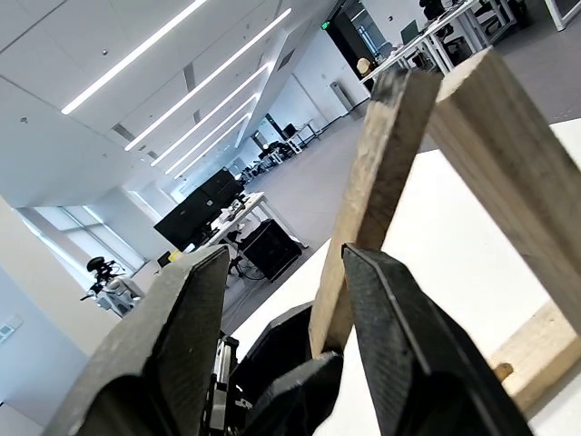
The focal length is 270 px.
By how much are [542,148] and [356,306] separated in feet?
0.287

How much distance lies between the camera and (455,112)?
96mm

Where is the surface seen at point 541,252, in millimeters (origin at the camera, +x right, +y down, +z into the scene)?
(97, 7, 105)

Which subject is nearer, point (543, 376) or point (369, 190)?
point (369, 190)

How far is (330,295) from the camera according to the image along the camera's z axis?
117 mm

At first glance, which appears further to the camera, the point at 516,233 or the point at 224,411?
the point at 224,411

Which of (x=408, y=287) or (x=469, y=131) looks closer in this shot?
(x=408, y=287)

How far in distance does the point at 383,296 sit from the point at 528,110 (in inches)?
3.60

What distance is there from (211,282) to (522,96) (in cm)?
12.5

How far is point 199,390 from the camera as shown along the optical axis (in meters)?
0.075

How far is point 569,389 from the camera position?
19.2cm

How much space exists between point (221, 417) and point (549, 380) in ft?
0.748

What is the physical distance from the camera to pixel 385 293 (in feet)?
0.216

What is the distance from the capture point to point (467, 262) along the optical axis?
1.123ft

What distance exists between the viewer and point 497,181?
0.100 meters

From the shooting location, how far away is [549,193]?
97 mm

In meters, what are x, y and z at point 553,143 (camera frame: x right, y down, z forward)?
(0.095, -0.033, 0.098)
